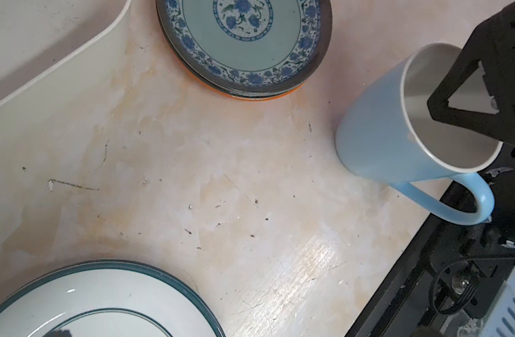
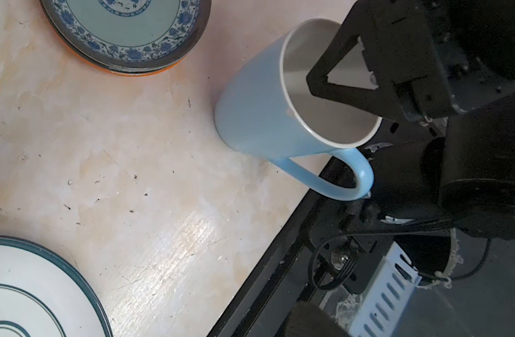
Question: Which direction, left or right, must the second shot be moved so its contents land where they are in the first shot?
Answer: right

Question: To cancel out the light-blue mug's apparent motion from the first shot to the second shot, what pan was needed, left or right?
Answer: left

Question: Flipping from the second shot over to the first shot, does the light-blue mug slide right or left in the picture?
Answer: right

